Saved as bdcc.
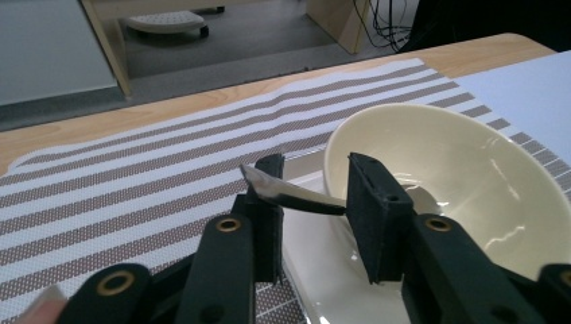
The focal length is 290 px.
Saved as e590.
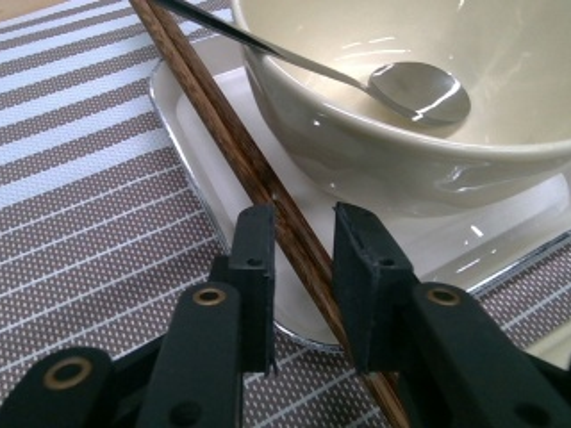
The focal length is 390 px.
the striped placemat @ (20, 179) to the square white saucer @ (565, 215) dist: 215 mm.
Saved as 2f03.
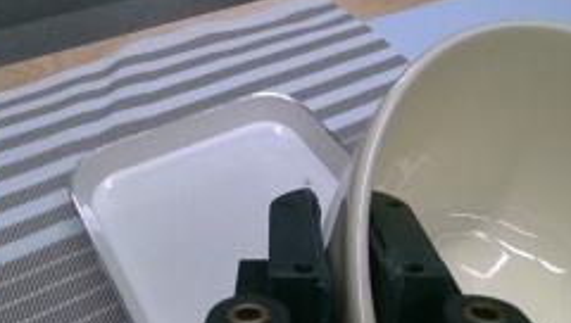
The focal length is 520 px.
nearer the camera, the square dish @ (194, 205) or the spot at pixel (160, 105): The square dish @ (194, 205).
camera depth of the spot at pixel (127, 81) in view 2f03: 363 mm.
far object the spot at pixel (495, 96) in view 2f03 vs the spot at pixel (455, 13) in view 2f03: The spot at pixel (455, 13) in view 2f03.
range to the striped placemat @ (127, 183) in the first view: 219 mm.
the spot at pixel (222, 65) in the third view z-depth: 385 mm.
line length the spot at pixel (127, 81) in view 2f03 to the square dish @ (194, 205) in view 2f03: 122 mm.
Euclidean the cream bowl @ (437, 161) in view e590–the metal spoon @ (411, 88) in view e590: 84 mm.
